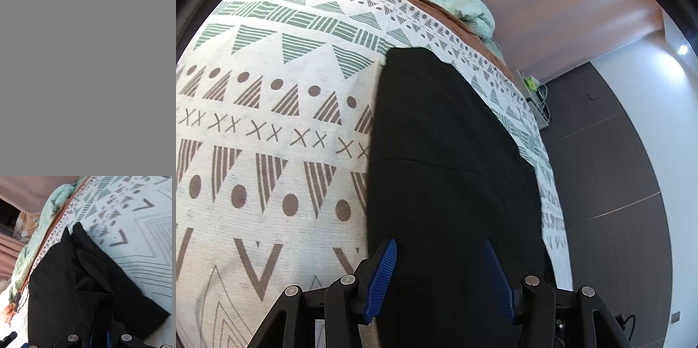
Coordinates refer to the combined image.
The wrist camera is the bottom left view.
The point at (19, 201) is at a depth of 124.9 centimeters.
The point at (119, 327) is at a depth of 7.9 centimeters.
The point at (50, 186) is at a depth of 132.0 centimeters.
